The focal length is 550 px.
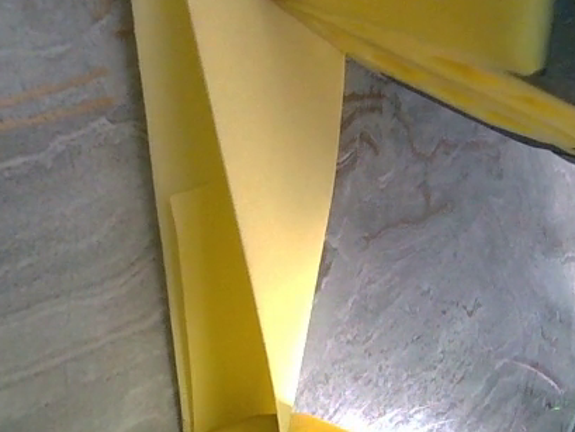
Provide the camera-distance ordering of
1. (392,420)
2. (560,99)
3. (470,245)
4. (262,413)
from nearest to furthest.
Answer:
(560,99) → (262,413) → (392,420) → (470,245)

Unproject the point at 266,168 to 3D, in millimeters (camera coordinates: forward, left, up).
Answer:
(89, 3, 8)

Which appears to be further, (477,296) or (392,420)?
(477,296)

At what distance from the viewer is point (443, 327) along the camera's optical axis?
15.8 cm

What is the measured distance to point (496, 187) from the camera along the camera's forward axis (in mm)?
183

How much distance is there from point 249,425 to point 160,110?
4.8 centimetres

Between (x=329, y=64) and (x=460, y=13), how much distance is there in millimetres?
35

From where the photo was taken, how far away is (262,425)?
83 millimetres

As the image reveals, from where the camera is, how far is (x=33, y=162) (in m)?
0.062

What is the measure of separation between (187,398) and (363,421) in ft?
0.192

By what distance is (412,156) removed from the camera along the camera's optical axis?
0.134m

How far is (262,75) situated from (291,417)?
2.10 inches

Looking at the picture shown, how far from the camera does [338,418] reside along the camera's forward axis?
11.8cm

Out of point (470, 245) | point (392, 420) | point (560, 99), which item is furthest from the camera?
point (470, 245)

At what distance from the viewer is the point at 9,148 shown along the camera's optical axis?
0.195 feet

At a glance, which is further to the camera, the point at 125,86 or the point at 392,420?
the point at 392,420

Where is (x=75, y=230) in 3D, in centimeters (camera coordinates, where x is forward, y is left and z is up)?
(6.6, 2.6, -0.2)

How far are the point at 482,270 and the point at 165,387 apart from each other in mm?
129

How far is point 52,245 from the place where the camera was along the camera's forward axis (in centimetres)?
6.4

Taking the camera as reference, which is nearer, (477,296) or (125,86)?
(125,86)

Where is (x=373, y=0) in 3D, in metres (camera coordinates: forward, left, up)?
(0.071, -0.011, 0.027)

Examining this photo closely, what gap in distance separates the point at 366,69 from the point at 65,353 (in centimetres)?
8.0

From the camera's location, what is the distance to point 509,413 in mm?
218
